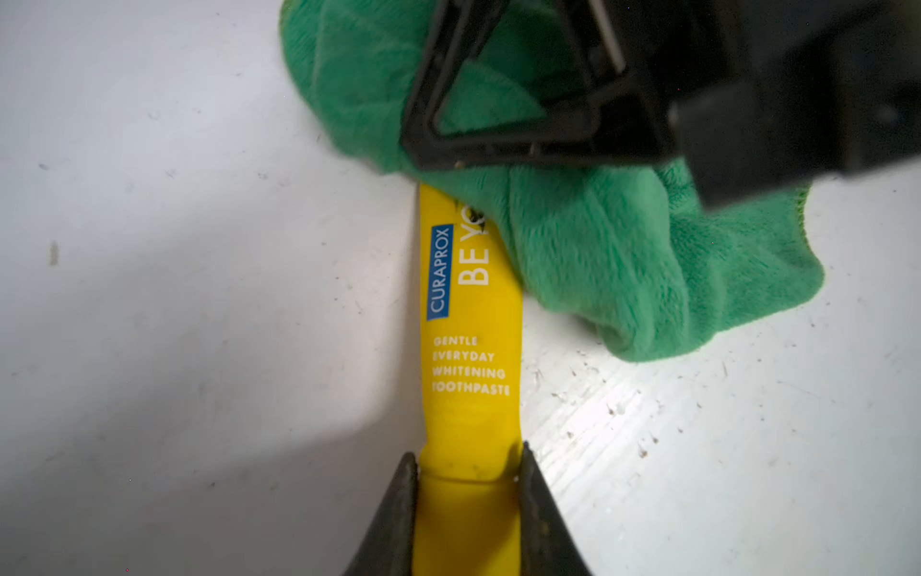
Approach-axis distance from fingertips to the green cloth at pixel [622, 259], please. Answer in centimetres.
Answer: 1.9 centimetres more.
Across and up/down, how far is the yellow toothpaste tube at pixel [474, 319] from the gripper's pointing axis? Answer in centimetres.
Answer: The gripper should go 0.5 centimetres right and 3.4 centimetres up.
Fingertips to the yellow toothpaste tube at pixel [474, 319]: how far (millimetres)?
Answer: Roughly 40 millimetres.
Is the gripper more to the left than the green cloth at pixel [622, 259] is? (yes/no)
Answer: Yes.
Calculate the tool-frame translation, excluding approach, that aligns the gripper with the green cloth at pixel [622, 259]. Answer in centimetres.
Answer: In gripper coordinates, pointing the fingers straight at the green cloth at pixel [622, 259] calls for a shift of 4.5 centimetres right and 5.4 centimetres up.
